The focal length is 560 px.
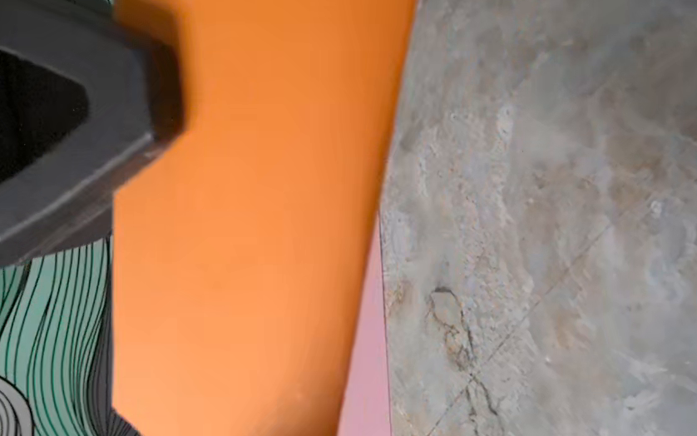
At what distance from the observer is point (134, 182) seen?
0.105 m

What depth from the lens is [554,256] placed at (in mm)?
167

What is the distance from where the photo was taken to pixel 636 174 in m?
0.148

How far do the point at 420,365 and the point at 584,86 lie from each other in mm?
109

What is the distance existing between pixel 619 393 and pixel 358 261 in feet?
0.339

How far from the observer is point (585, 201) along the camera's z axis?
15.9 cm

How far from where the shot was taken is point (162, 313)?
10.6 cm

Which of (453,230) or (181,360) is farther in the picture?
(453,230)

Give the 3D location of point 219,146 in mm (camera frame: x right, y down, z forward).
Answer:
(-21, -11, 91)

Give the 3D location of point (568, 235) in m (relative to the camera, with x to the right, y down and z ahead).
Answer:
(0.060, 0.005, 0.163)

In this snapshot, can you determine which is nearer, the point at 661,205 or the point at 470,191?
the point at 661,205

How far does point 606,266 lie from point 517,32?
0.073 m

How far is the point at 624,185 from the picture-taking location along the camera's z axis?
0.150m

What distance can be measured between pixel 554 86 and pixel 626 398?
81 millimetres

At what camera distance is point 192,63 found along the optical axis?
9.1 centimetres

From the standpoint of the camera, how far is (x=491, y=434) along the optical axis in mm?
185

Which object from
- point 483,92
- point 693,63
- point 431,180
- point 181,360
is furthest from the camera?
point 431,180

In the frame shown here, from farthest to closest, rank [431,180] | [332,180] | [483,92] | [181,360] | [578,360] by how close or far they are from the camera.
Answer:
[431,180] → [483,92] → [578,360] → [181,360] → [332,180]

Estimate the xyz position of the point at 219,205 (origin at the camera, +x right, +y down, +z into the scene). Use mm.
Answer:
(-22, -2, 93)

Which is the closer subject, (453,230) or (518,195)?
(518,195)

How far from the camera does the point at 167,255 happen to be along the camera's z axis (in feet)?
0.336
